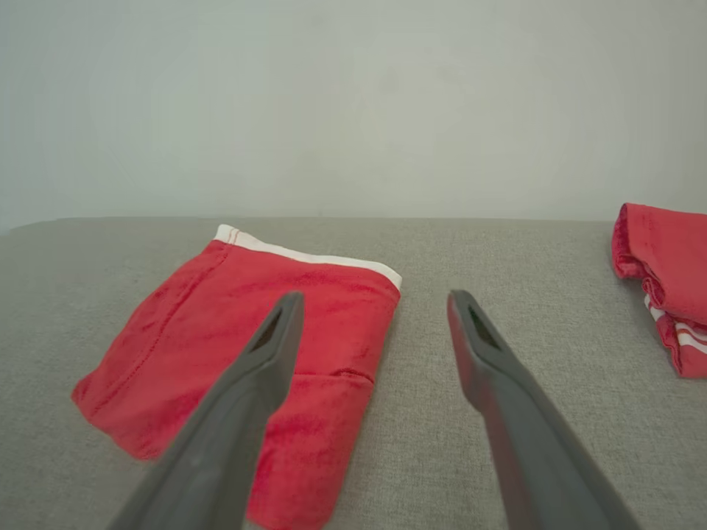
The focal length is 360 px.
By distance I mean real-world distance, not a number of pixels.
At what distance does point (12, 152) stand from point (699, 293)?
1042 millimetres

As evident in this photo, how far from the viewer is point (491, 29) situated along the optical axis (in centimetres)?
43.2

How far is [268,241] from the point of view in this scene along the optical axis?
0.396m

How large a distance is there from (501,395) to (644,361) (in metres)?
0.206

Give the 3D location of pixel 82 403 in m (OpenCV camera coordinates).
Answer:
(-0.145, 0.074, 0.196)

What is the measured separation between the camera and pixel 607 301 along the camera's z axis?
253 millimetres

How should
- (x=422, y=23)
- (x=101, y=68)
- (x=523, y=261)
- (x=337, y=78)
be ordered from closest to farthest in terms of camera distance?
(x=523, y=261) → (x=422, y=23) → (x=337, y=78) → (x=101, y=68)

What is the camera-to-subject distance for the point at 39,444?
222mm

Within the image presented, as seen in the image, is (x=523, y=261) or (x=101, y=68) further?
(x=101, y=68)

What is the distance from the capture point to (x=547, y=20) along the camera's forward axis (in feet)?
1.349

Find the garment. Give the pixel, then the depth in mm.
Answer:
(210, 316), 227 mm

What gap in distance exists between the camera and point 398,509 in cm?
16.1

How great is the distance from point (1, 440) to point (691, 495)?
0.396 meters

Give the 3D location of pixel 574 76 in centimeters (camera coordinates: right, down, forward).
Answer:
(27.2, -23.4, 43.0)

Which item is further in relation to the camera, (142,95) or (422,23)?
(142,95)

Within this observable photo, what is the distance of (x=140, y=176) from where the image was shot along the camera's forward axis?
68.0cm

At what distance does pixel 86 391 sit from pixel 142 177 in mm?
576

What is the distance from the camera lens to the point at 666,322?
20.9cm
